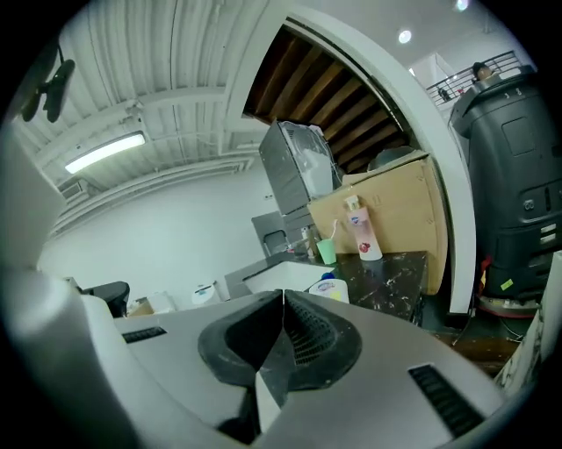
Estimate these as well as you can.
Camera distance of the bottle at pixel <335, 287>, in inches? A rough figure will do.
~11 in.
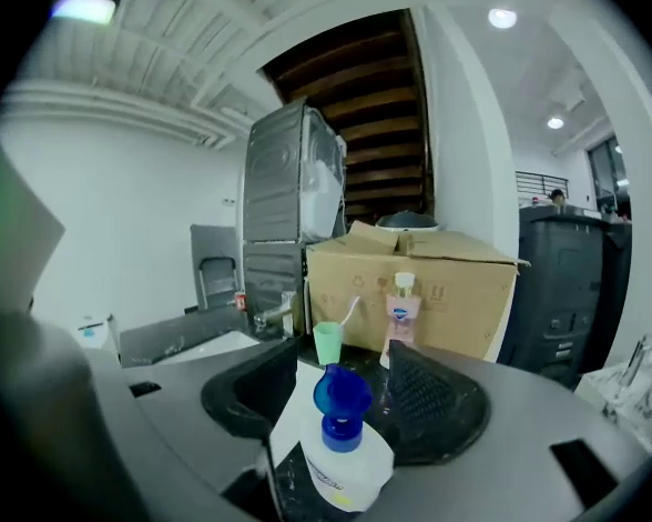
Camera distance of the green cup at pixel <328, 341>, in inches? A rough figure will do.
~14 in.
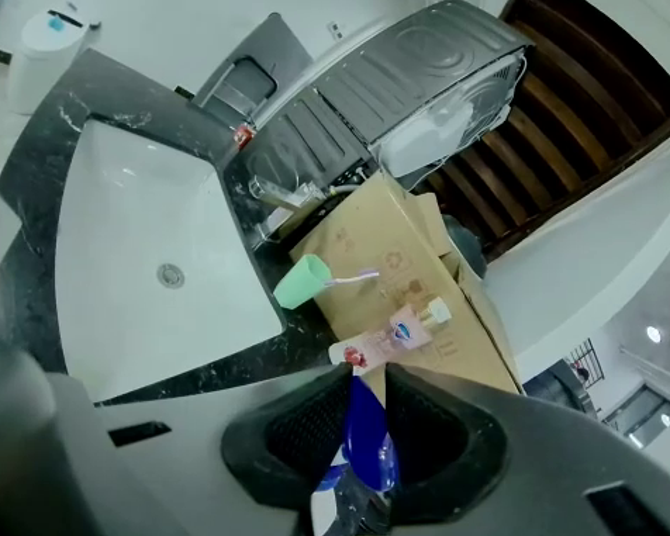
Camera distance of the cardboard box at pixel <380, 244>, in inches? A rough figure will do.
~15 in.
